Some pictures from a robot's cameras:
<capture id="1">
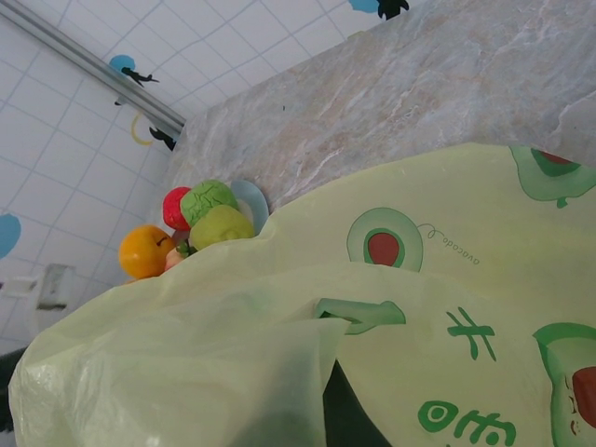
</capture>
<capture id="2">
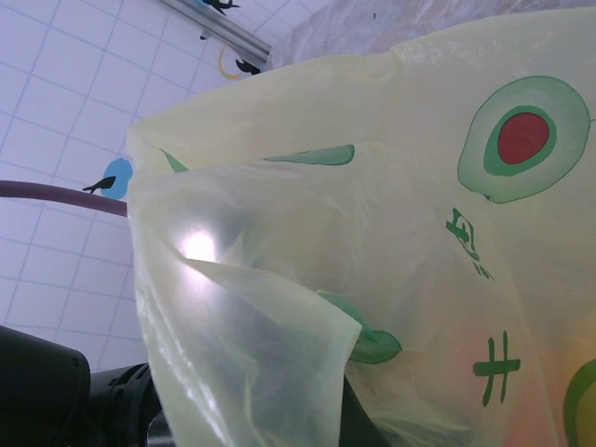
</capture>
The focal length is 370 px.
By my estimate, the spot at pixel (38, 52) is 62 centimeters from the camera.
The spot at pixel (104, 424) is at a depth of 16 centimeters.
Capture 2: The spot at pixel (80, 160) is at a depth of 67 centimeters.
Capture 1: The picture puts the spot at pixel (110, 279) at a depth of 75 centimeters.
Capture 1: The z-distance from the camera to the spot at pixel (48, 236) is 68 centimeters.
